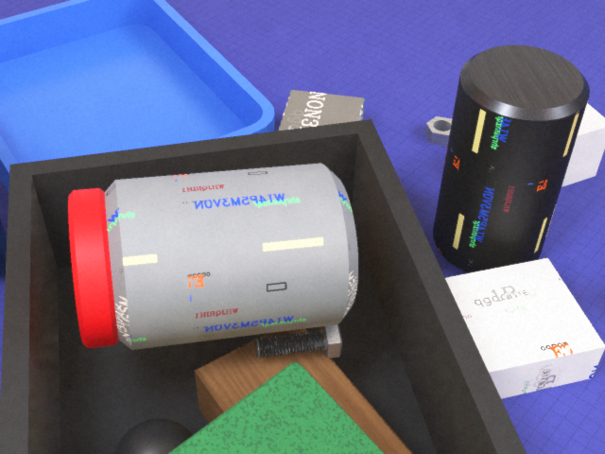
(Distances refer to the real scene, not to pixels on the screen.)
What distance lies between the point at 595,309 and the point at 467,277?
8.3 centimetres

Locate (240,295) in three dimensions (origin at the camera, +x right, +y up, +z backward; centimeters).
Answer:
(-2.6, -2.8, -34.5)

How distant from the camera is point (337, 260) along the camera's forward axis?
35.0 cm

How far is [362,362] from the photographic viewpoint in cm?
44.3

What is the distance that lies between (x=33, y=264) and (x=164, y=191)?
96 millimetres

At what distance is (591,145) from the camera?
1.754ft

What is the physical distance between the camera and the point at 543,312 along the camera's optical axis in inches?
17.18

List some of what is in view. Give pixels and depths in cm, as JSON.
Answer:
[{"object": "can", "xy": [507, 155], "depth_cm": 42.5}, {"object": "bolt", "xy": [302, 343], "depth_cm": 39.2}, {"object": "jar", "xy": [212, 255], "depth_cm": 33.9}, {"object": "nut", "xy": [439, 130], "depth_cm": 57.6}]

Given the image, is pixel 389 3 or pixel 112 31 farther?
pixel 389 3

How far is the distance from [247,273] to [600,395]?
212 mm

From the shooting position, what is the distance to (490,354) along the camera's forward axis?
41.7 centimetres

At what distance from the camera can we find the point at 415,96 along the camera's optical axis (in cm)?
62.3

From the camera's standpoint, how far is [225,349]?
0.448 m

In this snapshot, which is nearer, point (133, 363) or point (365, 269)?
point (133, 363)

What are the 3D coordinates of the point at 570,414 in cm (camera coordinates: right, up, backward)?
(13.7, -9.6, -42.6)

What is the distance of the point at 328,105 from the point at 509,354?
0.730 feet

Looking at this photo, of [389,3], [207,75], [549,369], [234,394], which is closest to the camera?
[234,394]

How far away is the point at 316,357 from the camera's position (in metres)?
0.401
